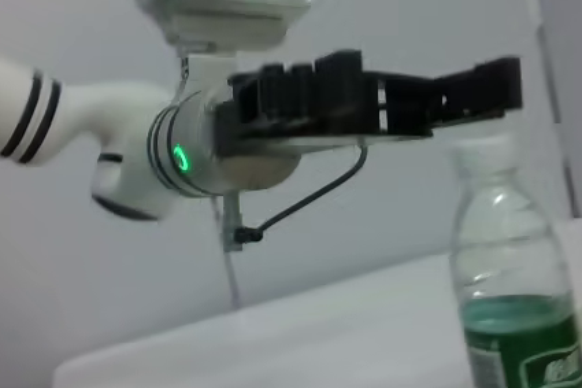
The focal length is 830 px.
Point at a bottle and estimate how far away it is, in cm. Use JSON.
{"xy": [512, 289], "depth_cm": 41.9}
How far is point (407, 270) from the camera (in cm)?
88.7
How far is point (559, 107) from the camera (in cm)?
96.0
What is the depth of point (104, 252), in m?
0.849
